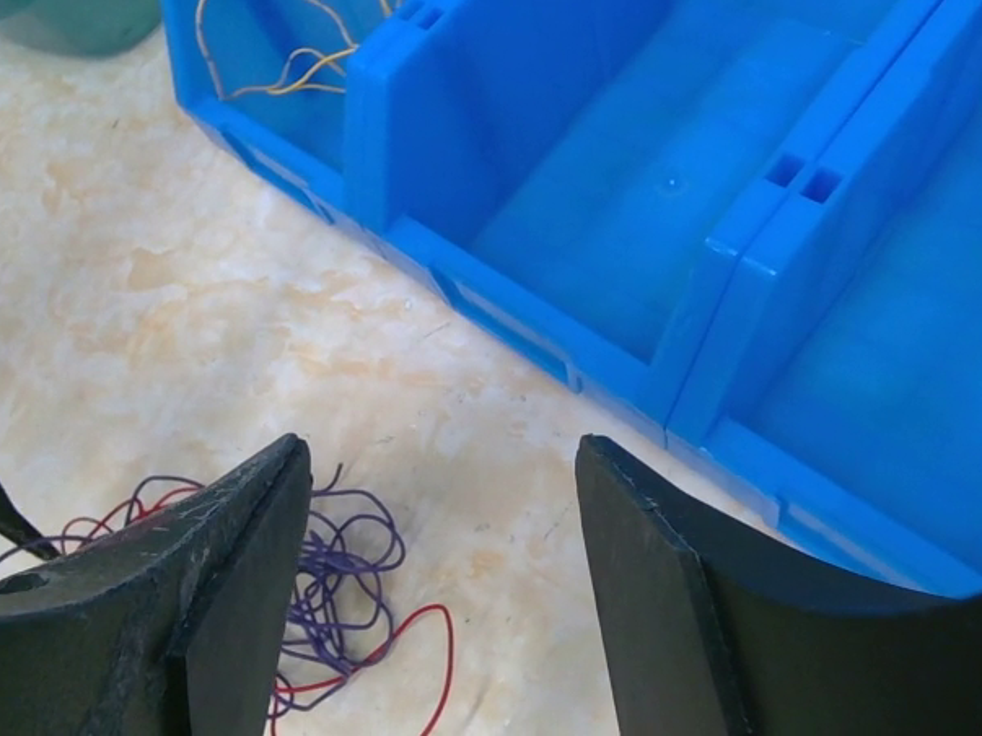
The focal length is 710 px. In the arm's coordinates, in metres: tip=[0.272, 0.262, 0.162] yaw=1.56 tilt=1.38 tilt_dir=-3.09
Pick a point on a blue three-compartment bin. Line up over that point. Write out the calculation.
Blue three-compartment bin: at (764, 175)
Where the gripper would land: (554, 578)
Gap right in the picture ≈ 0.082 m
Gap up in the picture ≈ 0.084 m
Picture right, in the arm's axes = (cos(yaw), sin(yaw)) = (cos(1.56), sin(1.56)) = (0.011, 1.000)
Picture up, in the arm's axes = (-sin(yaw), cos(yaw)) = (-1.000, 0.011)
Move = gap right × picture right + gap up × picture up = 0.082 × (0.011, 1.000) + 0.084 × (-1.000, 0.011) = (-0.083, 0.083) m
New position = tip + move = (0.272, 0.262) + (-0.083, 0.083) = (0.189, 0.345) m
Length of the move = √((-0.083)² + 0.083²) = 0.117 m
Lined up before the move (within 0.02 m)? 0.117 ≥ 0.02, so no
